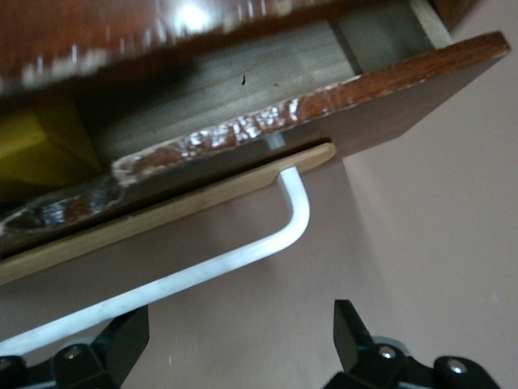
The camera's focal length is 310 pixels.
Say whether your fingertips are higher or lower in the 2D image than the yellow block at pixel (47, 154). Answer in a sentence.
In the 2D image, the fingertips appear lower than the yellow block at pixel (47, 154).

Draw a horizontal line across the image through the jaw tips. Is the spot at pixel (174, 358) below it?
Yes.

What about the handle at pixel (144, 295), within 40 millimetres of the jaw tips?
No.

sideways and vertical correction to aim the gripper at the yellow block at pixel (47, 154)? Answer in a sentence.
It needs 66 millimetres left and 82 millimetres up.

